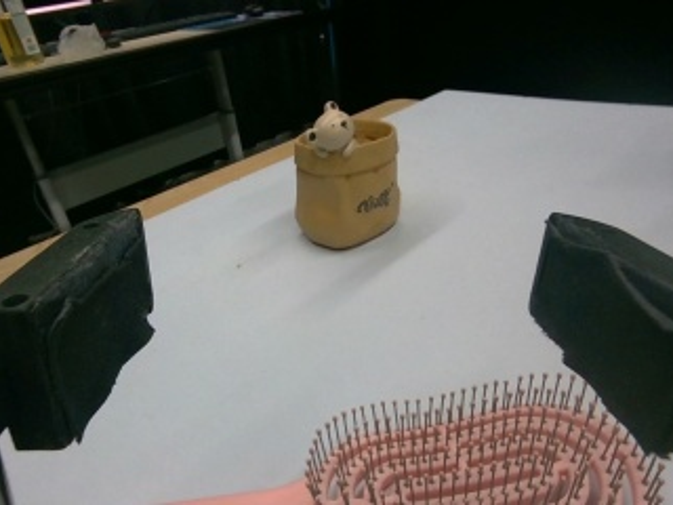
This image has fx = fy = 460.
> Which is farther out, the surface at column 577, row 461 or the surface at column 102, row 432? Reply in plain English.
Of the surface at column 577, row 461 and the surface at column 102, row 432, the more distant from the viewpoint is the surface at column 102, row 432.
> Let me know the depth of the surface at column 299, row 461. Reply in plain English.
The distance from the camera to the surface at column 299, row 461 is 203 mm.
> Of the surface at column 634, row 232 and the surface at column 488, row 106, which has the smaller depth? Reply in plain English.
For the surface at column 634, row 232 versus the surface at column 488, row 106, closer to the camera is the surface at column 634, row 232.
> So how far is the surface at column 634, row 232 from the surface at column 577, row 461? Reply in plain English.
The distance of the surface at column 634, row 232 from the surface at column 577, row 461 is about 216 mm.
